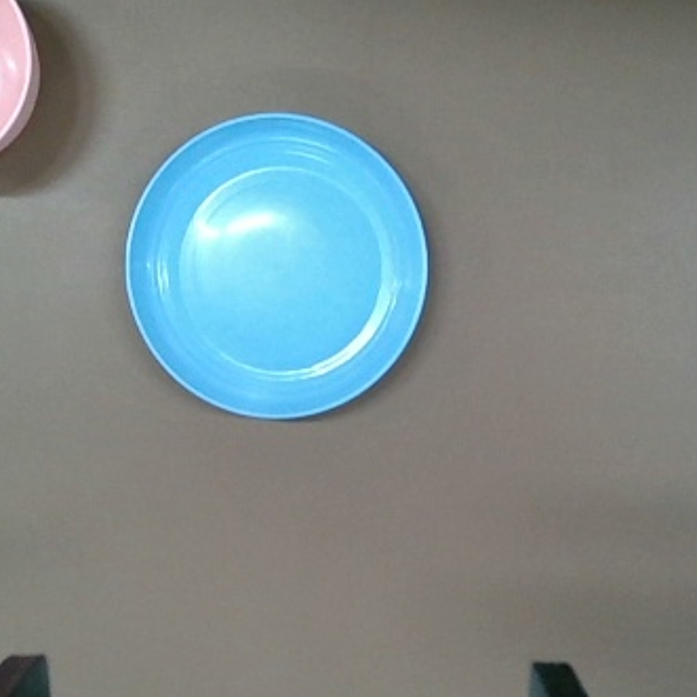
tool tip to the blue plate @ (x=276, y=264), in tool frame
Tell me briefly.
3.5 cm left, 9.5 cm up and 40.2 cm forward in the gripper frame.
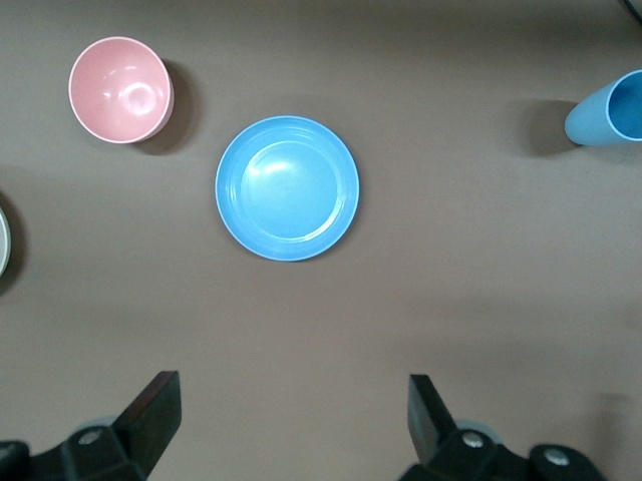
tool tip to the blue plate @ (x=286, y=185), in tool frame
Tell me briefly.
3.8 cm left, 9.4 cm up and 40.1 cm forward in the gripper frame.
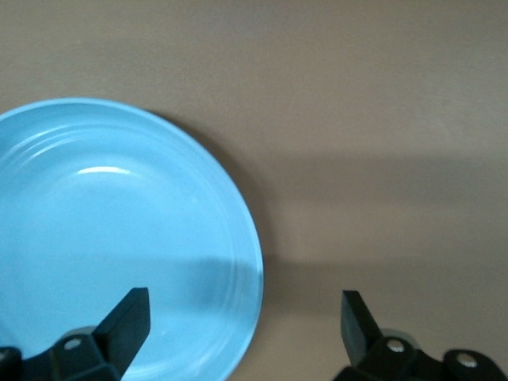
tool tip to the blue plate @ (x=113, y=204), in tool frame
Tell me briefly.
8.4 cm left, 3.9 cm up and 4.2 cm forward in the gripper frame.
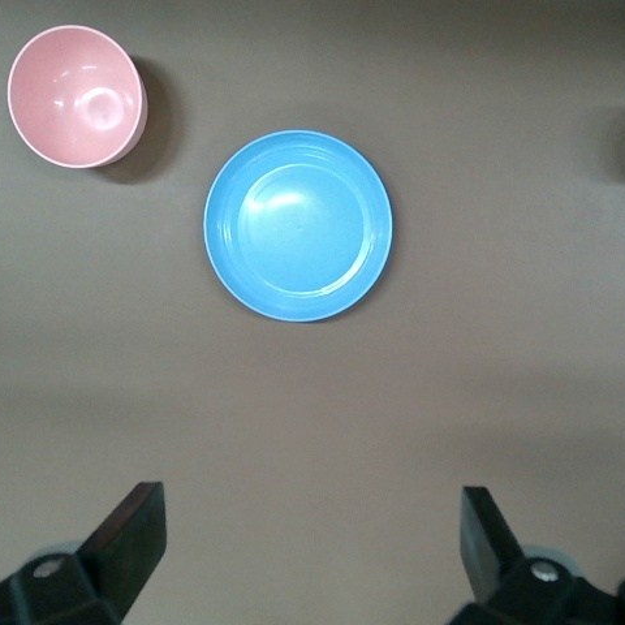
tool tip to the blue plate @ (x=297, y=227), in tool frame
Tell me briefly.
4.3 cm left, 10.9 cm up and 39.8 cm forward in the gripper frame.
